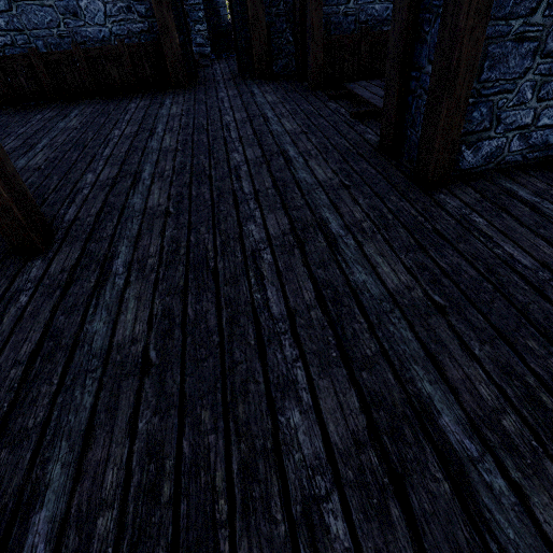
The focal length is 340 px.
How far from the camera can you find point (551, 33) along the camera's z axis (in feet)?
10.1

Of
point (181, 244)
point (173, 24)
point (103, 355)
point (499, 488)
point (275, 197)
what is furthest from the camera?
point (173, 24)

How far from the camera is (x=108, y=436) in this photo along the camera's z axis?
189 centimetres

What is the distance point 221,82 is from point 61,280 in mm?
7867

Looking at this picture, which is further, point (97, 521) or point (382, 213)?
point (382, 213)

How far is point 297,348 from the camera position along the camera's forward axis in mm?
2219

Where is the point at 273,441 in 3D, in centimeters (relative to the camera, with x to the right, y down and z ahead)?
(-1, 85, 178)

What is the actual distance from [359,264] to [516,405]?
1.41 metres

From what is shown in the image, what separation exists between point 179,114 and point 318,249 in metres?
5.37

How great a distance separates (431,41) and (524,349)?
3.09 metres

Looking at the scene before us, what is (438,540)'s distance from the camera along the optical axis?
1.40m

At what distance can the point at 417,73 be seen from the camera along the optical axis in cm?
371

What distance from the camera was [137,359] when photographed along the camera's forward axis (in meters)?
2.27

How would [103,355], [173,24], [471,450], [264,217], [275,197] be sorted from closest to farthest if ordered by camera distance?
[471,450]
[103,355]
[264,217]
[275,197]
[173,24]

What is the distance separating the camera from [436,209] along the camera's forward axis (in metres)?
3.35

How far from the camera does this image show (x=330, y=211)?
11.5ft

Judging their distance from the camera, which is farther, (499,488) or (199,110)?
(199,110)

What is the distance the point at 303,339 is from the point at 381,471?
88 cm

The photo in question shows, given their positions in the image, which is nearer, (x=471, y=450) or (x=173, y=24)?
(x=471, y=450)

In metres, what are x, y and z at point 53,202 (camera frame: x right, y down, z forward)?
(-2.67, -0.89, 4.22)

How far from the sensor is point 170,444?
182 cm

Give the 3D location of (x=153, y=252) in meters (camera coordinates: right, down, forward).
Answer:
(-1.13, -0.22, 3.21)

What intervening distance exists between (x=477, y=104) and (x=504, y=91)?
11.0 inches
